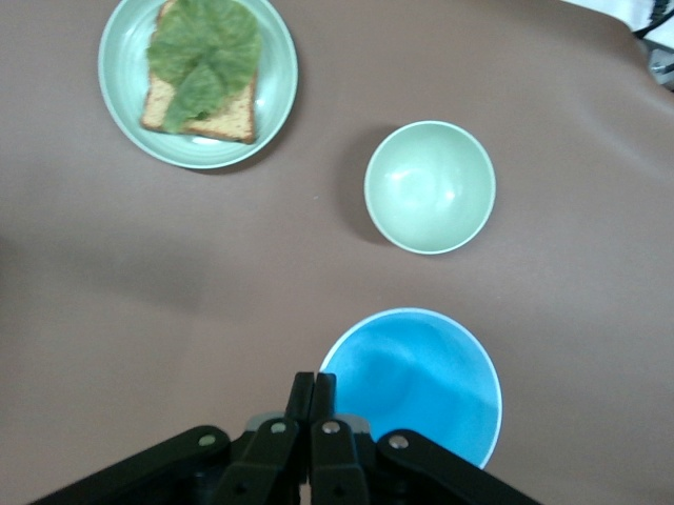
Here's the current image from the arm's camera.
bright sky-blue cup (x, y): [415, 378]
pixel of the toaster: not found
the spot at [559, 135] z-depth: 478 mm
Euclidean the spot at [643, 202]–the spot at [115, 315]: 638 mm
